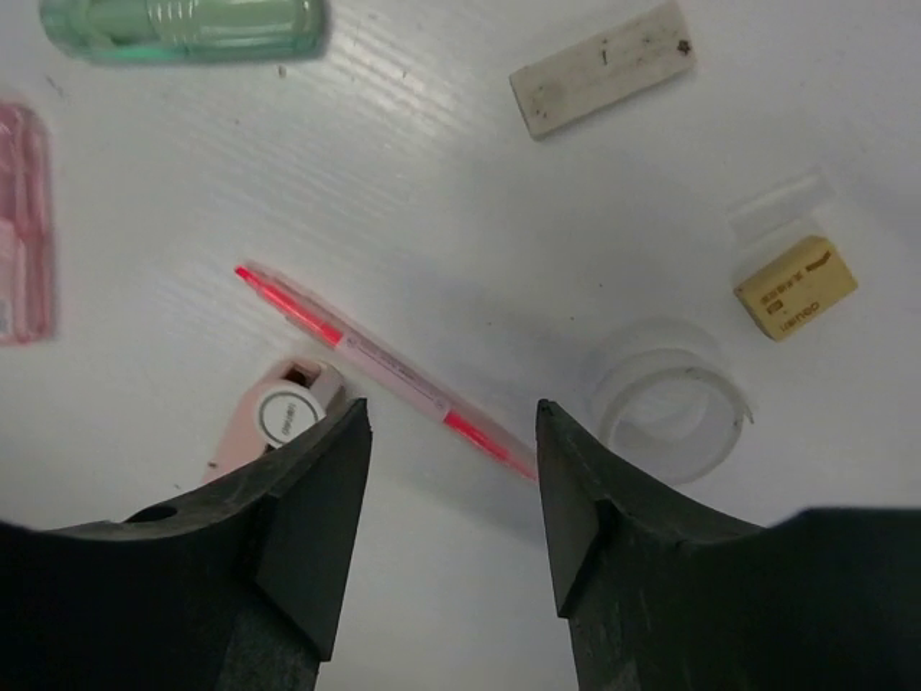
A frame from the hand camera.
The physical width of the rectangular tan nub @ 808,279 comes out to 24 mm.
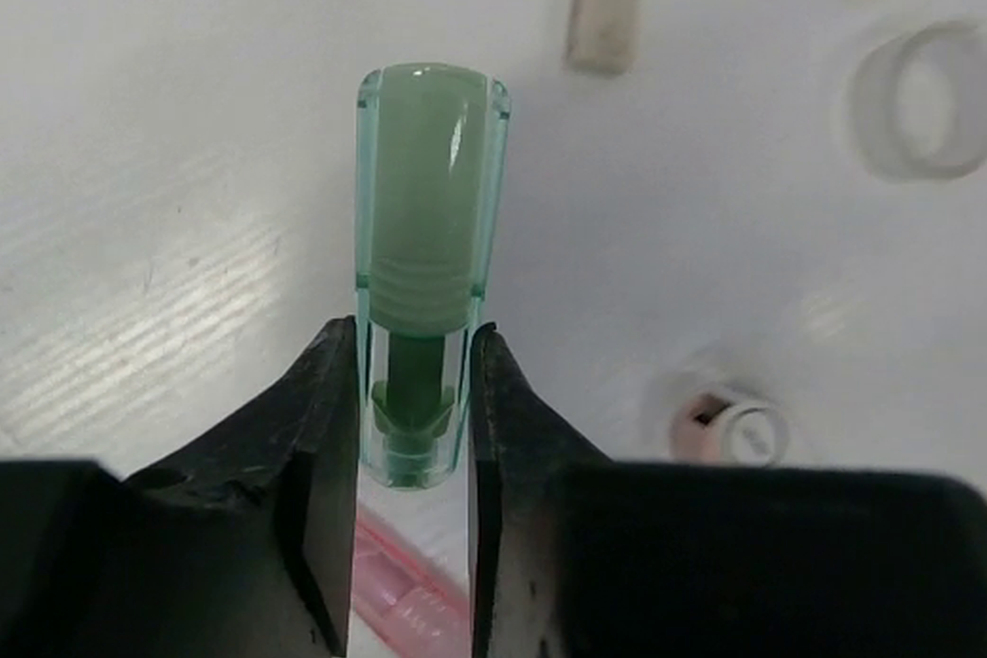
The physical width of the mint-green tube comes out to 25 mm.
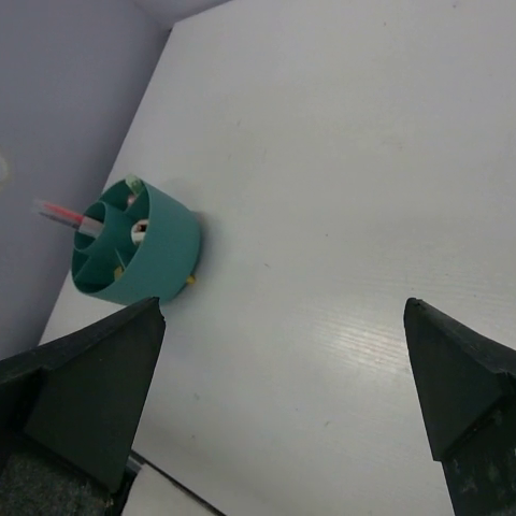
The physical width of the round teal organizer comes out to 109 mm.
